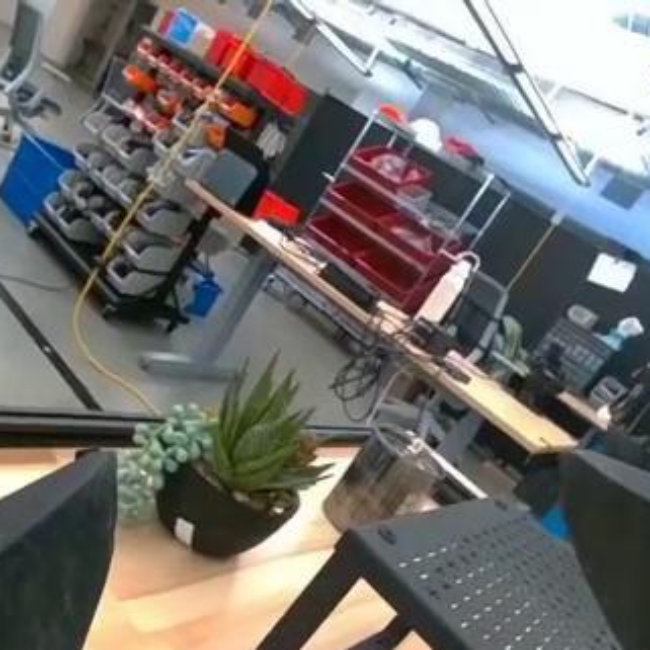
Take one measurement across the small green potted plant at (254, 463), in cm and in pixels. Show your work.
Physical size: about 11.7 cm
Edge pixels: (197, 549), (293, 406)
Apparent size = sqrt((293 - 197)^2 + (549 - 406)^2) = 172 px
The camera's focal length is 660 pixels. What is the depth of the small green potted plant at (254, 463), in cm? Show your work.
Distance from the camera = focal length * physical size / apparent size = 660 * 11.7 / 172 = 44.9 cm
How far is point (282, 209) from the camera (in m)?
3.056
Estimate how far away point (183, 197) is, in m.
3.131
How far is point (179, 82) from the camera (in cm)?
301.0
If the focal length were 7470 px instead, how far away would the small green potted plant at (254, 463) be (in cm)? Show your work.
Distance from the camera = focal length * physical size / apparent size = 7470 * 11.7 / 172 = 508.1 cm
